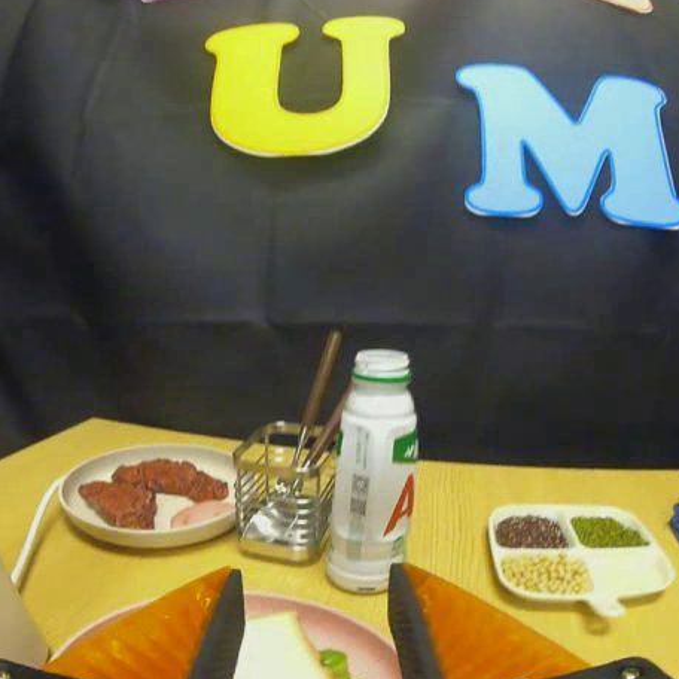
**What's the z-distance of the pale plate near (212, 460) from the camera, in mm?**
556 mm

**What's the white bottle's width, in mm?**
52 mm

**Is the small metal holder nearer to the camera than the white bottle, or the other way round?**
The white bottle

